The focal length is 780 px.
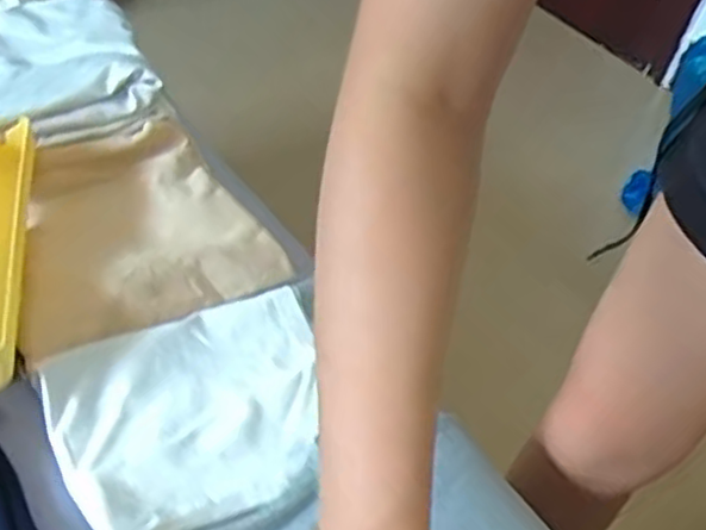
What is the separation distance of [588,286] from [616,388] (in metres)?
1.556

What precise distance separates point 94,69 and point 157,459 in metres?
0.369

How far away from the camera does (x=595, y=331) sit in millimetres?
564

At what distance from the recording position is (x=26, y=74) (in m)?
0.726

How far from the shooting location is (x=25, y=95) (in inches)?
26.17

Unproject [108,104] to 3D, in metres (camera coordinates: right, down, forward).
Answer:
(-0.216, -0.141, 0.695)

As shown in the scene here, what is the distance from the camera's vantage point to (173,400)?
53.7 cm

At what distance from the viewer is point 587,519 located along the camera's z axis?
705 mm

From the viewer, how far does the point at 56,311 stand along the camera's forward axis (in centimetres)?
54.4

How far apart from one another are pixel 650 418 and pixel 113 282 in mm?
400

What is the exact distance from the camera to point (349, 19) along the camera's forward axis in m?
2.242

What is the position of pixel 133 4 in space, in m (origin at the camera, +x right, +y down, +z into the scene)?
(-0.518, -0.608, 1.881)

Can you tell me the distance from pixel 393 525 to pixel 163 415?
0.871ft

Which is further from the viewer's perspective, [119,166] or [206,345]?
[119,166]

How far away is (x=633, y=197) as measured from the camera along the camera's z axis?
5.178ft

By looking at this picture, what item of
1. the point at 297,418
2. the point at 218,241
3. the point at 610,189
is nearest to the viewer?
the point at 297,418

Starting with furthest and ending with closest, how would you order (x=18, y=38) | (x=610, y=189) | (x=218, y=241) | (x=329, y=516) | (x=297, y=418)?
(x=610, y=189), (x=18, y=38), (x=218, y=241), (x=297, y=418), (x=329, y=516)

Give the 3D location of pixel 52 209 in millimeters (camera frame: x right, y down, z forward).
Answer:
(-260, -48, 666)

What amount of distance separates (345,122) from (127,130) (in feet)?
1.430

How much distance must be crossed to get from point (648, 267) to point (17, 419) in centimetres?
44.2

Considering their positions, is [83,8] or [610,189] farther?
[610,189]

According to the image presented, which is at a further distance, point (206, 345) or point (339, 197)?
point (206, 345)

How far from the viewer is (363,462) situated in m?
0.316
